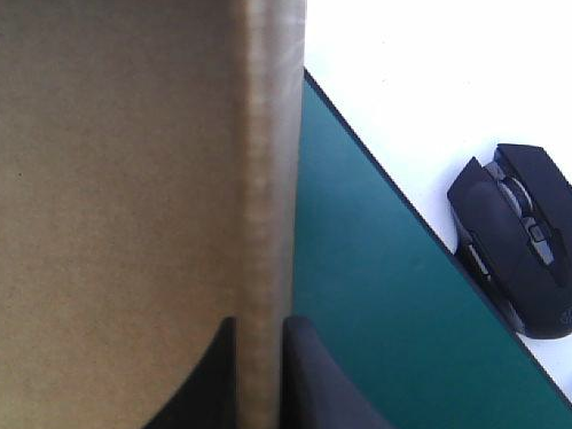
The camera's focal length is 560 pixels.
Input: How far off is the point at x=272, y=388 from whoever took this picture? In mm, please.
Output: About 94mm from the camera.
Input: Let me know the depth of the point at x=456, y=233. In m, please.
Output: Approximately 0.302m.
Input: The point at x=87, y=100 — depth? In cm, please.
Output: It's about 16.8cm away.
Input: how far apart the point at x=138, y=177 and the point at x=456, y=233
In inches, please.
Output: Estimated: 7.4in.
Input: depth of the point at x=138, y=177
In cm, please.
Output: 17.4cm from the camera.
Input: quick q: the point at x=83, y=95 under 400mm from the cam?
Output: Yes
